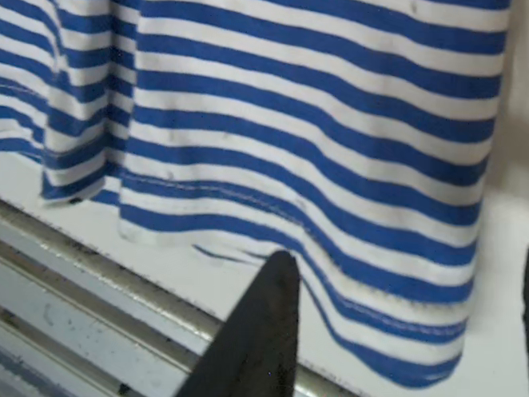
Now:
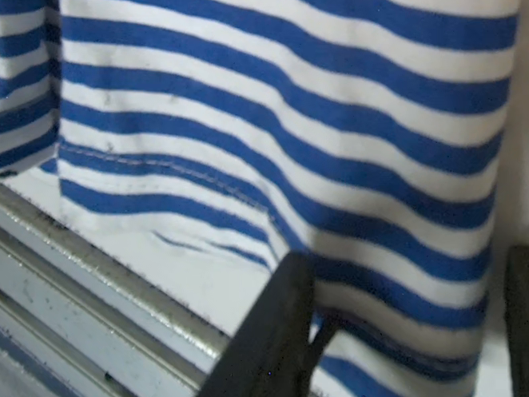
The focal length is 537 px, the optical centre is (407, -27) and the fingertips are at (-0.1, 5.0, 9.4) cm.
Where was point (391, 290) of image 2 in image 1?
[402, 279]
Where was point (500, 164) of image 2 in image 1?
[487, 177]
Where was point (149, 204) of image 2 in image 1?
[199, 223]
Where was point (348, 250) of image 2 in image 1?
[369, 250]
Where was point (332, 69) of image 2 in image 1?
[367, 111]
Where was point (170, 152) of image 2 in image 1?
[221, 179]
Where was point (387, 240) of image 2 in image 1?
[402, 240]
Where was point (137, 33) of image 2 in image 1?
[199, 83]
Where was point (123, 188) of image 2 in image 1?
[179, 210]
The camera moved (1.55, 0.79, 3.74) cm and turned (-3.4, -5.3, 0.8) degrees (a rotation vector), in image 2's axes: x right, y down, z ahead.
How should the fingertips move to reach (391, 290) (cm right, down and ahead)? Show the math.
Match in image 1: (402, 279)
Lens distortion: small
Corrected for the turn = (402, 279) rotated by (3.4, 5.3, -0.8) degrees = (455, 239)
Parallax in x = 455 - 391 = 64 px
Pixels from centre = 455 - 407 = 48 px
Depth = (focal length * move right - pixels from centre * move ahead) / parallax = (537 * 1.55 - 48 * 3.74) / 64 = (832.35 - 179.52) / 64 = 652.83 / 64 = 10.2 cm
Right of the camera ~ -0.3 cm
Down from the camera ~ 5.6 cm
Offset = (right, down, depth) - fingertips = (-0.3, 5.6, 10.2) - (-0.1, 5.0, 9.4) = (-0.2, 0.6, 0.8) cm
Between the fingers? yes
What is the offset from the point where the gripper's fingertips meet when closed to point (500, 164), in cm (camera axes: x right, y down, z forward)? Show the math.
Match in image 1: (487, 177)
Lens distortion: small
Corrected for the turn = (487, 177) rotated by (3.4, 5.3, -0.8) degrees = (539, 143)
Parallax in x = 539 - 500 = 39 px
Pixels from centre = 539 - 407 = 132 px
Depth = (focal length * move right - pixels from centre * move ahead) / parallax = (537 * 1.55 - 132 * 3.74) / 39 = (832.35 - 493.68) / 39 = 338.67 / 39 = 8.7 cm
Right of the camera ~ 1.5 cm
Down from the camera ~ 2.9 cm
Offset = (right, down, depth) - fingertips = (1.5, 2.9, 8.7) - (-0.1, 5.0, 9.4) = (1.6, -2.1, -0.7) cm
Between the fingers? no
